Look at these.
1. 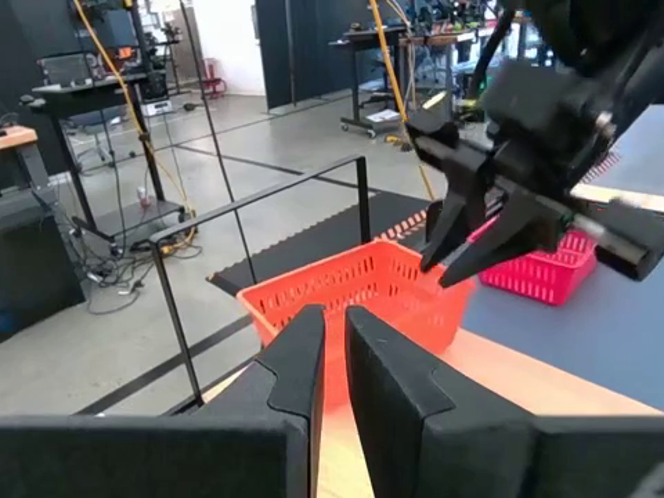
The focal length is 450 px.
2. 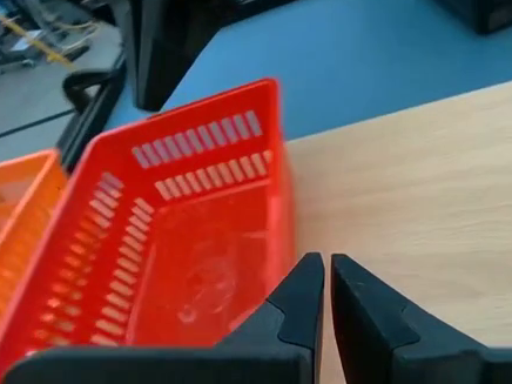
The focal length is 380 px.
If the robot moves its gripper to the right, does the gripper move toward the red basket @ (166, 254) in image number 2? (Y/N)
N
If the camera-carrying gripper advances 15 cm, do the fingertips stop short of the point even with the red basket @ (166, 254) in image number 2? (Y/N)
N
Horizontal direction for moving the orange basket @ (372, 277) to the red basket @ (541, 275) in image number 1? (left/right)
Right
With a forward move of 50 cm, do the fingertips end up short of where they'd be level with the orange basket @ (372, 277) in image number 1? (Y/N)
N
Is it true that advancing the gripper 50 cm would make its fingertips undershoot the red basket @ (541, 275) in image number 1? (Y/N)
N
